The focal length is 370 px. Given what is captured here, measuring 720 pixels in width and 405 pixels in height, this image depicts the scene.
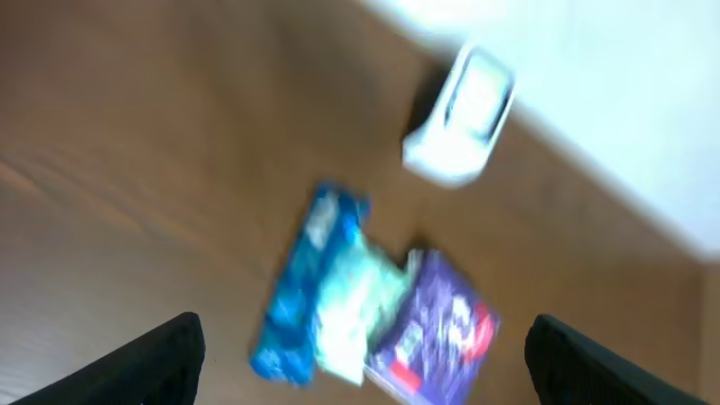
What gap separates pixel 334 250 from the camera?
1.169ft

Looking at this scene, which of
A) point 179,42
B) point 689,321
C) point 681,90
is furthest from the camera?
point 689,321

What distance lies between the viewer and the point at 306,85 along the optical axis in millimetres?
399

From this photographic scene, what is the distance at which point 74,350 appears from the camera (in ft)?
0.93

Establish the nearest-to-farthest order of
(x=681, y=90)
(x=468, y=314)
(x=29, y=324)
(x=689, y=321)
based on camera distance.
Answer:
(x=29, y=324), (x=468, y=314), (x=681, y=90), (x=689, y=321)

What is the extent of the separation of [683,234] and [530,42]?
24.59 inches

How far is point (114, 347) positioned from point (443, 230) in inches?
14.04

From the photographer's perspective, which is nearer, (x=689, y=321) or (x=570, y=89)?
(x=570, y=89)

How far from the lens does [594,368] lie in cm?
6.8

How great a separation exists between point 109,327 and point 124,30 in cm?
25.2

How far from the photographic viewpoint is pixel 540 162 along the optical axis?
57.6cm

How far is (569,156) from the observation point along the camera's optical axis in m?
0.61

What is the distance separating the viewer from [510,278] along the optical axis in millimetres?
514

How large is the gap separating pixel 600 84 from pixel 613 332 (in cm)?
42.3

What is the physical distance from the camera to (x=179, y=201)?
0.33 m

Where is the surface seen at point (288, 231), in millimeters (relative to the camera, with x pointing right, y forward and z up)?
(-72, 372, -29)

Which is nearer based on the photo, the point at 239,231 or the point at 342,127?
the point at 239,231

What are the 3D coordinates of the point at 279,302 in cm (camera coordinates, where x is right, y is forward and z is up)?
(-7.6, 34.7, -9.3)

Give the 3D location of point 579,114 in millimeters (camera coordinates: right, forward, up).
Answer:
(309, 514, 124)

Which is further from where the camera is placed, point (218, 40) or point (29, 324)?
point (218, 40)

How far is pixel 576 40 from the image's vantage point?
0.41 m

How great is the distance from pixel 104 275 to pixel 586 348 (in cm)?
33.8

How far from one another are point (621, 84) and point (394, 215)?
1.057 ft
